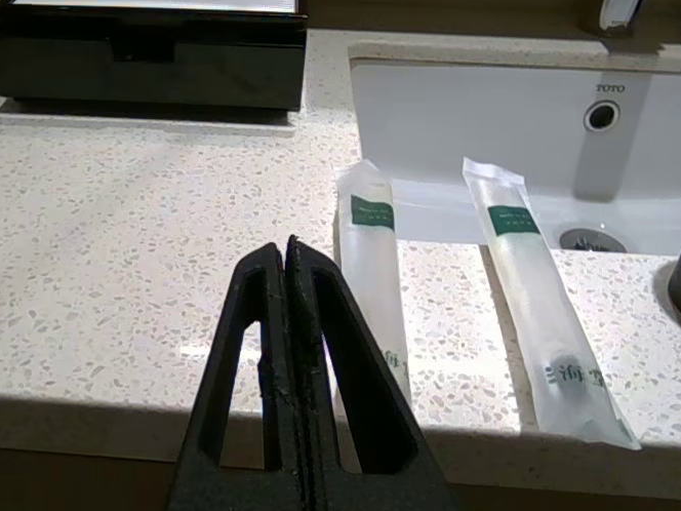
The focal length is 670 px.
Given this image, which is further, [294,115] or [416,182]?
[416,182]

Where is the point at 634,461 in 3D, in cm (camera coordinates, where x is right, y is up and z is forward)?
(11.9, -8.5, 29.0)

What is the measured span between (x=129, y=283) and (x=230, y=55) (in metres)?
0.190

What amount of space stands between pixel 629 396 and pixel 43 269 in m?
0.280

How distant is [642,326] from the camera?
343mm

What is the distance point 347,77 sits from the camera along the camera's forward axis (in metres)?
0.556

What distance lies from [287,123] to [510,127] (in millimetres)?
266

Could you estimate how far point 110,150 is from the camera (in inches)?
16.74

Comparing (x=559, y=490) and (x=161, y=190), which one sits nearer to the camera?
(x=559, y=490)

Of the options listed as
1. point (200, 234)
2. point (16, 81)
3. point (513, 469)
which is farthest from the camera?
point (16, 81)

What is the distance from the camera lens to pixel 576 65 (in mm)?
634

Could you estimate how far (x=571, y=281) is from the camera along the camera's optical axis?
14.37 inches

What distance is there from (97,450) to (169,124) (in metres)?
0.256

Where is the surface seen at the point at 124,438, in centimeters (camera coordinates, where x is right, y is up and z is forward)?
(-9.4, -8.0, 27.5)

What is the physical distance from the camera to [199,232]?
364 millimetres

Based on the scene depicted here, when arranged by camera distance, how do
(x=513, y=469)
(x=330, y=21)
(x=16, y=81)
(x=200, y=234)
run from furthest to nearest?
(x=330, y=21) → (x=16, y=81) → (x=200, y=234) → (x=513, y=469)

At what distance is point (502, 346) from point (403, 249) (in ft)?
0.262

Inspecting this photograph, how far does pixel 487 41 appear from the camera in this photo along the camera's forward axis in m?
0.638

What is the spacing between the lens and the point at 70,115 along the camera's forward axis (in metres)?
0.458

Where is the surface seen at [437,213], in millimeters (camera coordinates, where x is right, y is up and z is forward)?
(86, 38, 644)

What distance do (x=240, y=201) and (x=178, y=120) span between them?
0.111m

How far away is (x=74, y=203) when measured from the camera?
0.372 metres

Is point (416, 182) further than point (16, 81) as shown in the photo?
Yes
